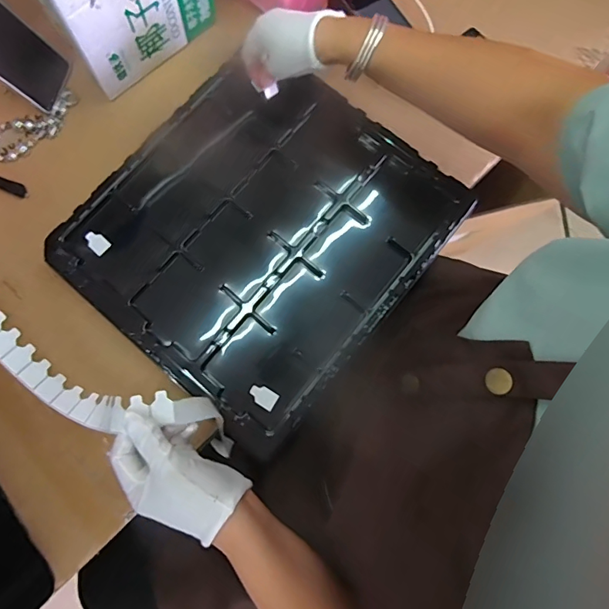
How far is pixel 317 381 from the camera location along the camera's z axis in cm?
47.8

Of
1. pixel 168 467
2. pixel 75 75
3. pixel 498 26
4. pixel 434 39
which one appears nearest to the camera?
pixel 168 467

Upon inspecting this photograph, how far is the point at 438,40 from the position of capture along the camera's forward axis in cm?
38.9

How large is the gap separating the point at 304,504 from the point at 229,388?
0.15m

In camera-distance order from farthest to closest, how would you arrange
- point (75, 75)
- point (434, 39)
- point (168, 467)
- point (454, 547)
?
point (75, 75), point (434, 39), point (168, 467), point (454, 547)

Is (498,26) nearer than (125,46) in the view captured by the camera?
No

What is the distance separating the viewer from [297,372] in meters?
0.48

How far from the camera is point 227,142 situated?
1.666 ft

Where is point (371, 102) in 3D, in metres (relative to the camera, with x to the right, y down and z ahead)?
(0.085, -0.261, 0.571)

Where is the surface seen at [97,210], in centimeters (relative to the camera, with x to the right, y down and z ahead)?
(-23.6, -10.7, 48.4)

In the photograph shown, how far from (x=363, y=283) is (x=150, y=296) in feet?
0.77

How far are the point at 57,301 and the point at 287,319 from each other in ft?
0.87

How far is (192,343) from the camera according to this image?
0.48m

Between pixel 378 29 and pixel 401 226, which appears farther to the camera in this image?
pixel 401 226

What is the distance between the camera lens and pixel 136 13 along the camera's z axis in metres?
0.46

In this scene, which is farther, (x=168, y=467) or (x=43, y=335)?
(x=43, y=335)

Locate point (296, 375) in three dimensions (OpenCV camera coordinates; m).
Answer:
(-0.010, 0.073, 0.483)

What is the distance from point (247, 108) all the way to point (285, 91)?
50 millimetres

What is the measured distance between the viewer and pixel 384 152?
1.719ft

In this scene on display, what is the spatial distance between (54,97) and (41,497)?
1.538ft

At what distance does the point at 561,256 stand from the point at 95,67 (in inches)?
19.67

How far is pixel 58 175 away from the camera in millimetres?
520

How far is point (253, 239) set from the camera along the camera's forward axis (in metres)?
0.50
